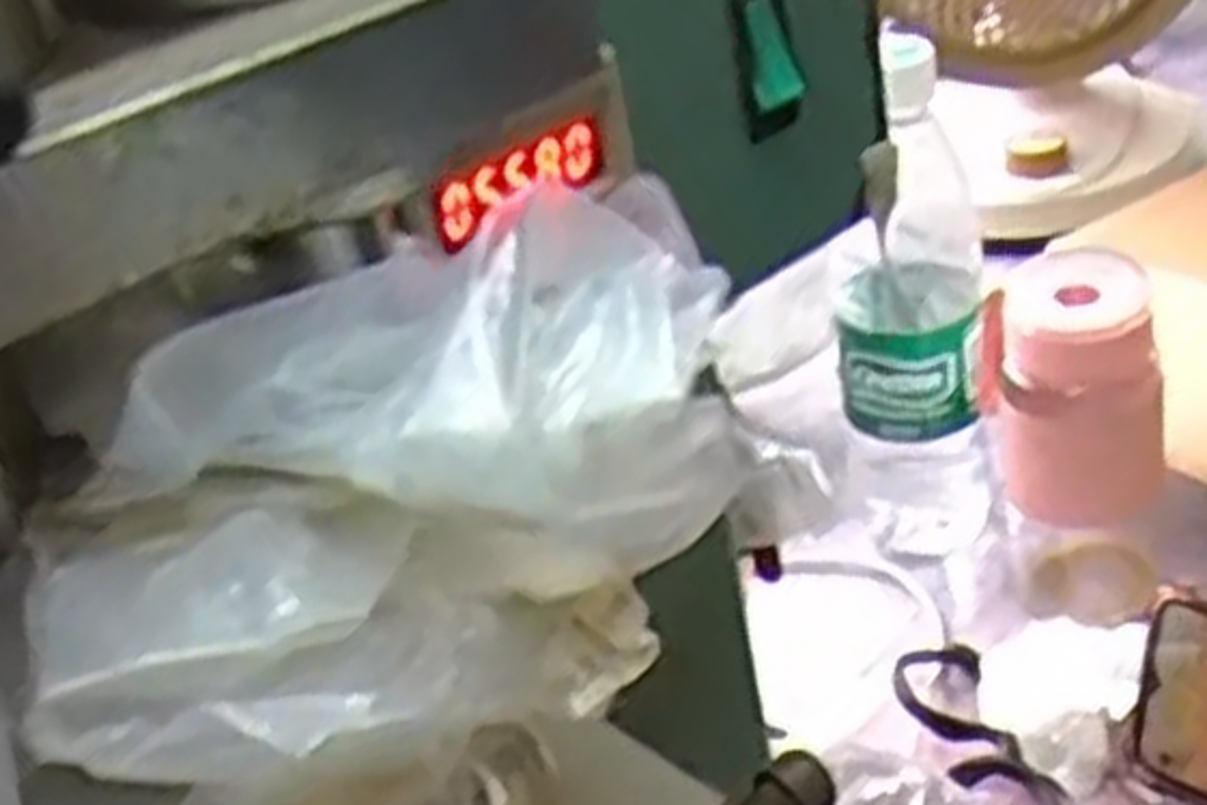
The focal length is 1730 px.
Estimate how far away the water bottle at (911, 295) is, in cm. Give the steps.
Endpoints: (901, 32), (915, 558)
Physical span ~ 22.5 cm
Span in pixels = sqrt((915 - 901)**2 + (558 - 32)**2) = 526 px
Distance from the camera = focal length * physical span / span in pixels = 1730 * 22.5 / 526 = 74.0 cm
